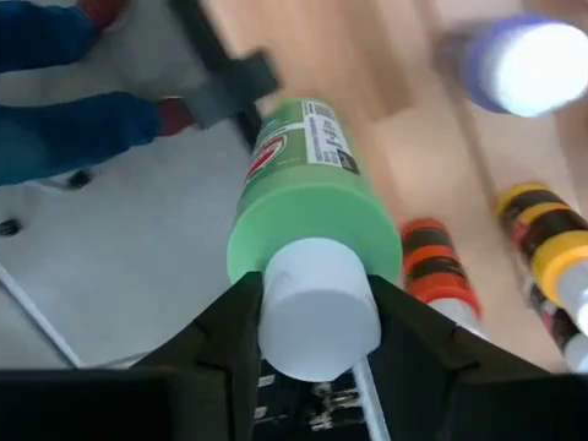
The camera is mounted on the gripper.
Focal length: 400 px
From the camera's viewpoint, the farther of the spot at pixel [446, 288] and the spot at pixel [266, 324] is the spot at pixel [446, 288].
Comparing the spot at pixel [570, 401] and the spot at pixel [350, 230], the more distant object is the spot at pixel [350, 230].
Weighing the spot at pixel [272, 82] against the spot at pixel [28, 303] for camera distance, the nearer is the spot at pixel [272, 82].
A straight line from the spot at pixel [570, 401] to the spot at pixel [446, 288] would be 6.2 inches long.
